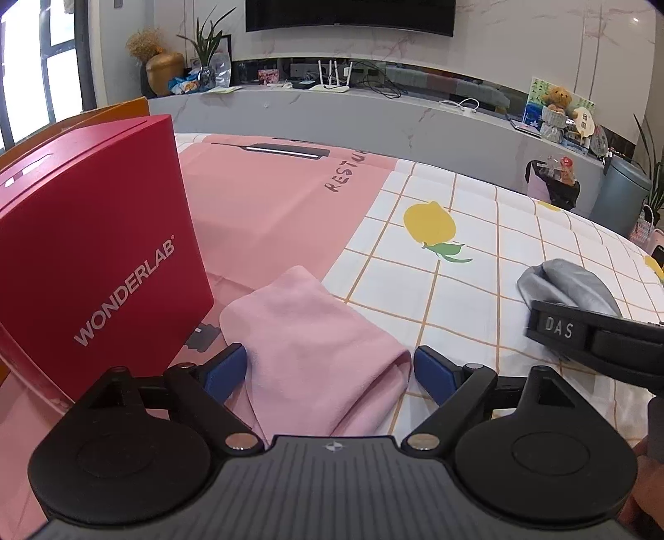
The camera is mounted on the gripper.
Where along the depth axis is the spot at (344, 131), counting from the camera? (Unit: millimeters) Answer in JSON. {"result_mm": 1439}
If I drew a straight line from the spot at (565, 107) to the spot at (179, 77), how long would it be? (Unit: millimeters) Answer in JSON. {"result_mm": 2361}
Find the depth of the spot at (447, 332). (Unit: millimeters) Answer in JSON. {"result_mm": 175}
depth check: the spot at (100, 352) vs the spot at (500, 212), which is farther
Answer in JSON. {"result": "spot at (500, 212)"}
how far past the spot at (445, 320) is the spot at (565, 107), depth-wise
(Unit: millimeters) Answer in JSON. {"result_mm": 850}
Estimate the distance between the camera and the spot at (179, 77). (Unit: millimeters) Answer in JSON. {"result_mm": 1647}
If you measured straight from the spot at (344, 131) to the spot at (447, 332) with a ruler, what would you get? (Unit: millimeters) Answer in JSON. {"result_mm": 1478}
